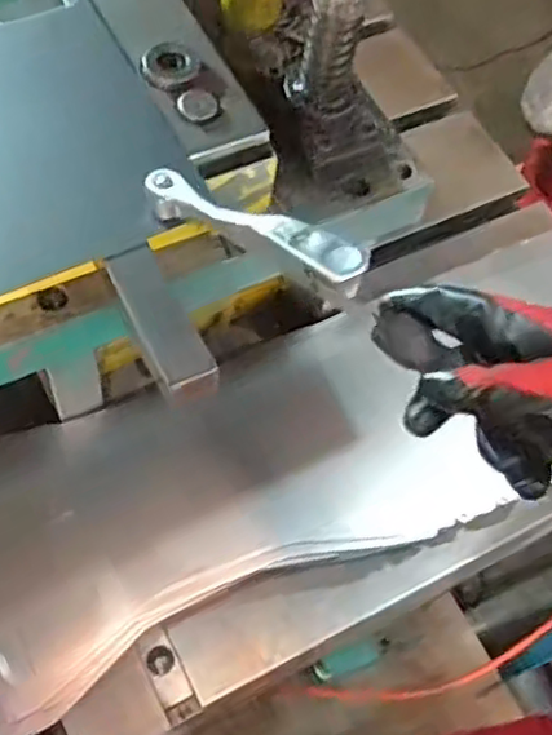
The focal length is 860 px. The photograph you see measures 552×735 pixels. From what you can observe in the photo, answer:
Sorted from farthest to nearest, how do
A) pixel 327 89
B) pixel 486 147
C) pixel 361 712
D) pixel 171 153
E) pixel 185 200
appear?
1. pixel 361 712
2. pixel 486 147
3. pixel 327 89
4. pixel 171 153
5. pixel 185 200

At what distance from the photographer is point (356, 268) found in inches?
16.47

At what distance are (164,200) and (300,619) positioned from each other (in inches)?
15.98

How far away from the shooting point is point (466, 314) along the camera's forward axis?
1.370 feet

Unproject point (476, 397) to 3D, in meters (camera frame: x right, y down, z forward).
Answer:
(0.089, 0.013, 0.386)

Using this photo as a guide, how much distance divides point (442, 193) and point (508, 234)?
8.6 centimetres

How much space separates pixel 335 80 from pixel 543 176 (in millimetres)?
923

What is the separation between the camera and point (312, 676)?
1218 mm

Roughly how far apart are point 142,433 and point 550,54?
2.207 m

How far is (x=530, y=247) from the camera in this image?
2.665 feet

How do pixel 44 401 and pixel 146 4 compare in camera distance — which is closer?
pixel 146 4

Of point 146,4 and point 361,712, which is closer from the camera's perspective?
point 146,4

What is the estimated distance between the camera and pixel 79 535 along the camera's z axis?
0.660 metres

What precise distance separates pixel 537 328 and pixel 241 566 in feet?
1.225

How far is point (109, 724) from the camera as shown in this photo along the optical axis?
0.672 m

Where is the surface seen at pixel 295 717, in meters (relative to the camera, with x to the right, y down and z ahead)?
(0.029, 0.534, 1.305)

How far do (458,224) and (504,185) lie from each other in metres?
0.070

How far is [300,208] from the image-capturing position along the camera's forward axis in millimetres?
634

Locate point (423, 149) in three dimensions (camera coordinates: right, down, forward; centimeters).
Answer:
(16.0, -23.9, 94.3)

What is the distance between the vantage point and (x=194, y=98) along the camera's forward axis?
1.822 feet

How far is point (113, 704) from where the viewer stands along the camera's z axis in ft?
2.226

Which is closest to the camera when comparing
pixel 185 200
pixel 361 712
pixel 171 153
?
pixel 185 200
